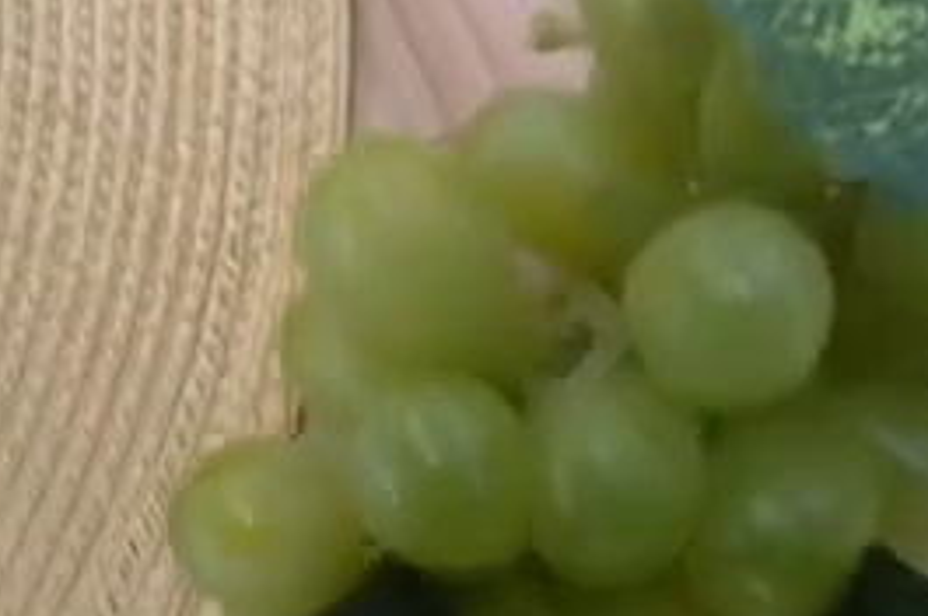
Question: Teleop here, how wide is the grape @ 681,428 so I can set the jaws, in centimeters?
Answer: 1.4

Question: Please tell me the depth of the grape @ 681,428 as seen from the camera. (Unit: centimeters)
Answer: 9.7

